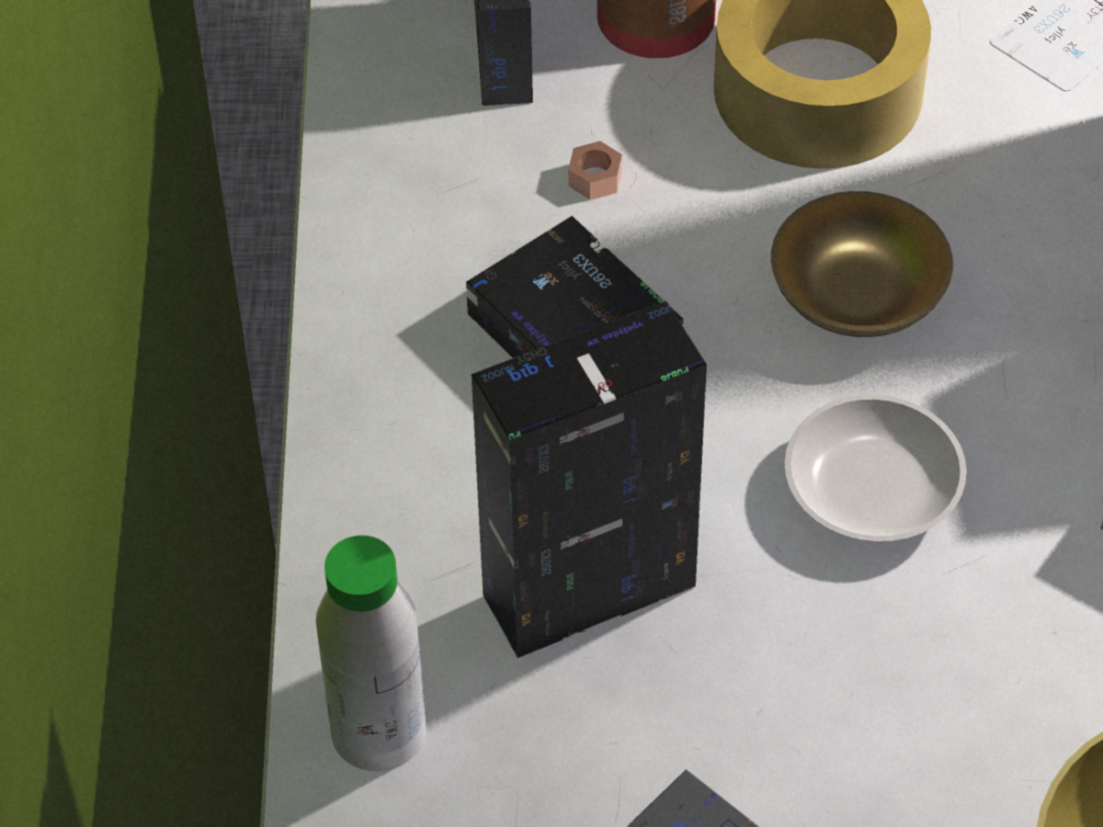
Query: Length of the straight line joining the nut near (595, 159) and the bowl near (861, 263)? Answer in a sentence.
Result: I'd say 0.15m.
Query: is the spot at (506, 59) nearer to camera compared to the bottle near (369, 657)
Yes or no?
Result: No
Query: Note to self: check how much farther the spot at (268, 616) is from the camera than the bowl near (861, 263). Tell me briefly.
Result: By about 0.73m.
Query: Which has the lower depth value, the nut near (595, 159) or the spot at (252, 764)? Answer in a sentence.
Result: I'd say the nut near (595, 159).
